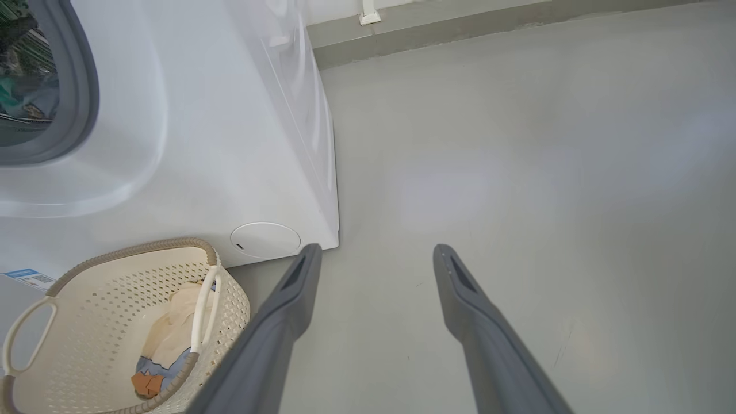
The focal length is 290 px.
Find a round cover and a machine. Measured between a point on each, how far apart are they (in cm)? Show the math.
Round cover: pixel (265, 240), depth ≈ 44.3 cm
Machine: pixel (202, 144), depth ≈ 29.7 cm
Gap in the image plane ≈ 11.9 cm
Depth gap = 44.3 - 29.7 = 14.6 cm
Straight-line distance = √(gap in the image plane² + depth gap²) = √(11.9² + 14.6²) = 18.8 cm
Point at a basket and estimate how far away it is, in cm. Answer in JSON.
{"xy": [114, 287], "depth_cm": 45.0}
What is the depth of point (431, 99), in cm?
75.3
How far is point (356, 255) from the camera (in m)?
0.497
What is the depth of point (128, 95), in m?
0.264
